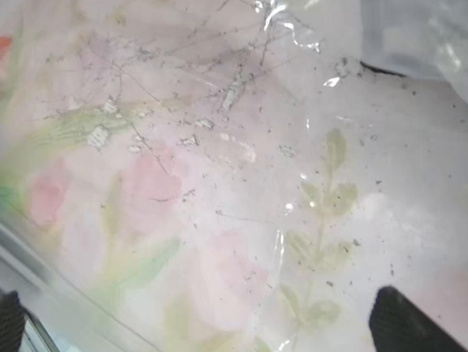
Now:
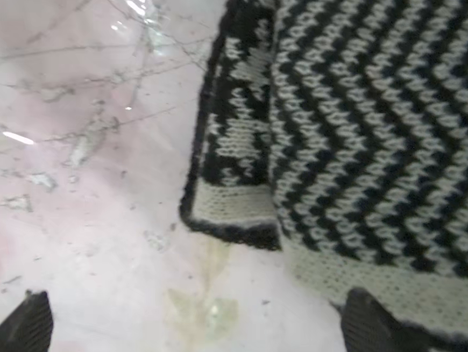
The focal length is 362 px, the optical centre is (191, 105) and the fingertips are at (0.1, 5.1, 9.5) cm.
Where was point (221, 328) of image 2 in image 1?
[344, 205]
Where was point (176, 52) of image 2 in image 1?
[290, 21]
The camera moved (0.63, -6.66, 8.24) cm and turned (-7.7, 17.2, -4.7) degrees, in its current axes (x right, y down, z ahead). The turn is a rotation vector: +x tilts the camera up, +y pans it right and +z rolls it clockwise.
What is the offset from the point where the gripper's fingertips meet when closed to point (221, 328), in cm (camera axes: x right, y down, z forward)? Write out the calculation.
Same point in image 1: (344, 205)
Lens distortion: small
Corrected for the turn = (344, 205) rotated by (7.7, -17.2, 4.7) degrees = (219, 156)
Disparity in y = 156 − 328 = -172 px
Pixels from centre = 156 − 105 = 51 px
Depth = (focal length × move down − pixels from centre × move ahead) ÷ disparity = (362 × (-6.66) − 51 × 8.24) ÷ (-172) = (-2410.92 − 420.24) ÷ (-172) = -2831.16 ÷ (-172) = 16.5 cm
Right of the camera ≈ 1.4 cm
Down from the camera ≈ 9.5 cm
From the fingertips = (right, down, depth) − fingertips = (1.4, 9.5, 16.5) − (0.1, 5.1, 9.5) = (1.3, 4.4, 7.0) cm
Between the fingers? no
